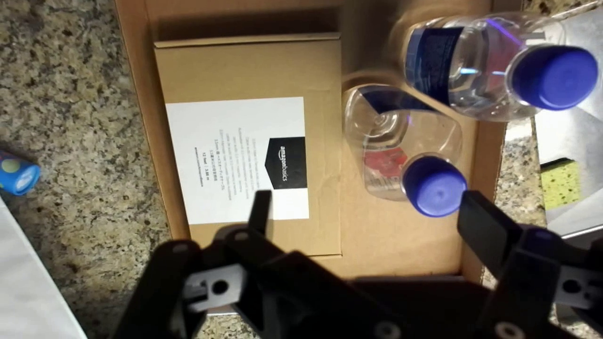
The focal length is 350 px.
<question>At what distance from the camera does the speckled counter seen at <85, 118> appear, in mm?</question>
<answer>352 mm</answer>
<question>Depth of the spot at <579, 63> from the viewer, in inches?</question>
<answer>6.2 in</answer>
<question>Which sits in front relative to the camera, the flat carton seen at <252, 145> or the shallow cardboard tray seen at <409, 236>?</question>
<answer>the flat carton</answer>
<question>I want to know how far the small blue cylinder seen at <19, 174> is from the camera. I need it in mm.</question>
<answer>344 mm</answer>
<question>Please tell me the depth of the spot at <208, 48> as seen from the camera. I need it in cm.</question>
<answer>30.0 cm</answer>
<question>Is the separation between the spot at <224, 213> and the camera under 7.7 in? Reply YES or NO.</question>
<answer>NO</answer>
